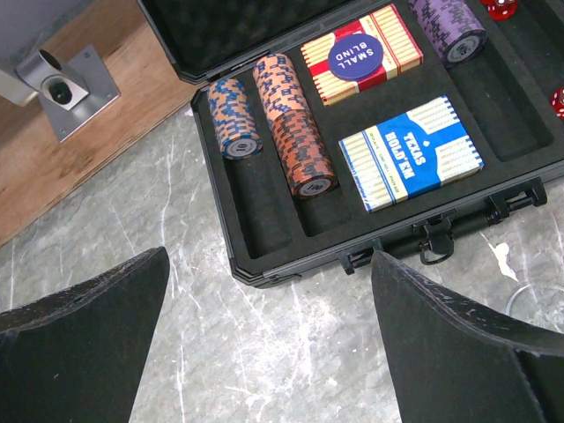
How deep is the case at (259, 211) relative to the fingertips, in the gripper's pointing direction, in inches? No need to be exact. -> 6 in
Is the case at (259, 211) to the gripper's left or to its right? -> left
